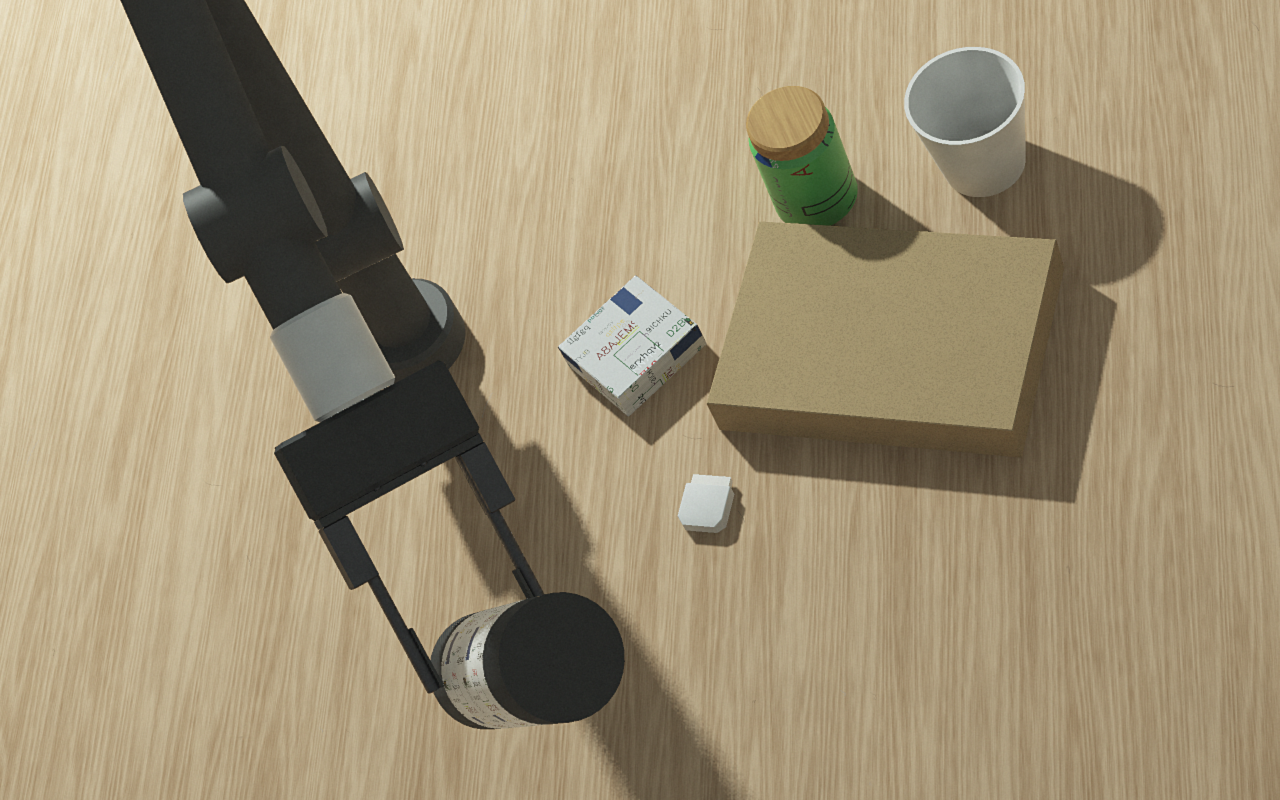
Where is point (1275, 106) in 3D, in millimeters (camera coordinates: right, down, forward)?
(469, -217, 2010)

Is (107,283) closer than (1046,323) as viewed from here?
No

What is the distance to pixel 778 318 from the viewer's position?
198.9 centimetres

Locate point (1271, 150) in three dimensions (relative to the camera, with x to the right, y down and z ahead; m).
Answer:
(0.462, -0.182, 1.991)

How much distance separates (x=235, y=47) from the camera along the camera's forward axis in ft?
6.010

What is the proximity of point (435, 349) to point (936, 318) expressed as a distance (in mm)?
388

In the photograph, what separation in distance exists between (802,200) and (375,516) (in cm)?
39.8

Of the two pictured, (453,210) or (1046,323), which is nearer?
(1046,323)

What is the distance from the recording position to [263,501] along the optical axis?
208.4 centimetres

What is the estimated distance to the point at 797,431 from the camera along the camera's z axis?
1969mm

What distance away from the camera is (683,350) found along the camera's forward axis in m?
2.027

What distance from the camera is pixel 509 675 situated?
5.158ft

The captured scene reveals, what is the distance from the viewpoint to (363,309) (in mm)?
2039

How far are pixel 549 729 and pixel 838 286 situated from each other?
38.5 cm

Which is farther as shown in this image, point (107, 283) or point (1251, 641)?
point (107, 283)

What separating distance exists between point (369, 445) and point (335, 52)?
690 millimetres

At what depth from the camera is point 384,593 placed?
1.705 m

